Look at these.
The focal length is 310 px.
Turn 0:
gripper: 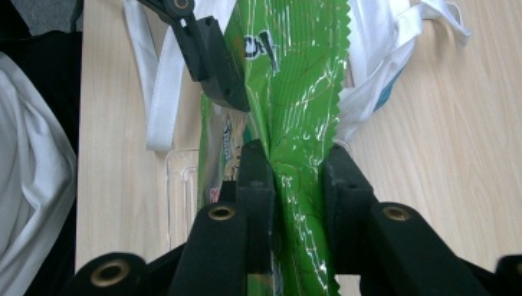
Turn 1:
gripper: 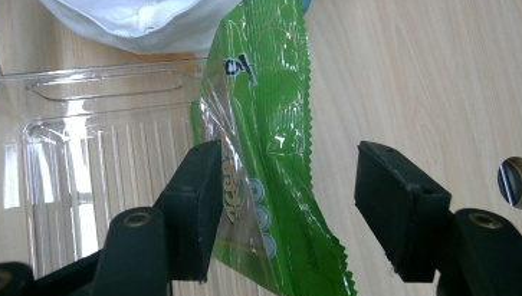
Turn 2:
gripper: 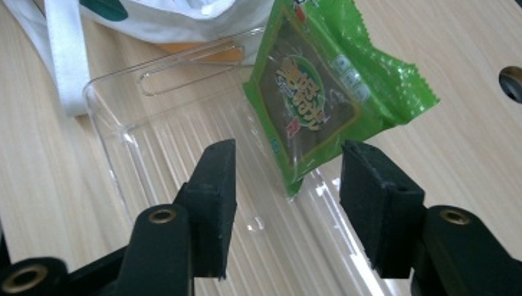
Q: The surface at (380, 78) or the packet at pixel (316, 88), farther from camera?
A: packet at pixel (316, 88)
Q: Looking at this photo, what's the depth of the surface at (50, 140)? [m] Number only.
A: 0.271
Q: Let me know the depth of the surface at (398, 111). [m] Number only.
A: 0.151
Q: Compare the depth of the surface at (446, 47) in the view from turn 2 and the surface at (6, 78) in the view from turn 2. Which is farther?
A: surface at (446, 47) in the view from turn 2
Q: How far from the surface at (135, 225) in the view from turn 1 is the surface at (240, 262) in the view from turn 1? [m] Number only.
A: 0.091
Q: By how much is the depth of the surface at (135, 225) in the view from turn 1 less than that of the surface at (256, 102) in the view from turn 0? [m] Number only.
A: 0.023
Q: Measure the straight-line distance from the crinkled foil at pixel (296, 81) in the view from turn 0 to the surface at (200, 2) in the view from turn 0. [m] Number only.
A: 0.301
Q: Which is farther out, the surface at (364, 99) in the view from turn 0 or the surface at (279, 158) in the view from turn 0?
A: surface at (364, 99) in the view from turn 0
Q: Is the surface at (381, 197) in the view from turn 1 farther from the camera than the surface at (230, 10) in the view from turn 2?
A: no
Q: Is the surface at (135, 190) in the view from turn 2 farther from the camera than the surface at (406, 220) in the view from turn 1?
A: yes
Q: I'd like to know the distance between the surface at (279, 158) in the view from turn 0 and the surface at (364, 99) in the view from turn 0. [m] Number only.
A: 0.203
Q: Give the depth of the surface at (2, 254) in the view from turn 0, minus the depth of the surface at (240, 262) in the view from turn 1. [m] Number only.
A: 0.169
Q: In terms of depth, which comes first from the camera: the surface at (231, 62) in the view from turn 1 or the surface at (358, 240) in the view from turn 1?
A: surface at (231, 62) in the view from turn 1
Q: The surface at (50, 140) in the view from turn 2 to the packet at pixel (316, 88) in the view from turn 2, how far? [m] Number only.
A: 0.232
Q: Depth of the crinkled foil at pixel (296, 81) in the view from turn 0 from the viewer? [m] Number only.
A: 0.086
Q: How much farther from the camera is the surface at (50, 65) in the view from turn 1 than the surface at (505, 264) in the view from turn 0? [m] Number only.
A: 0.177
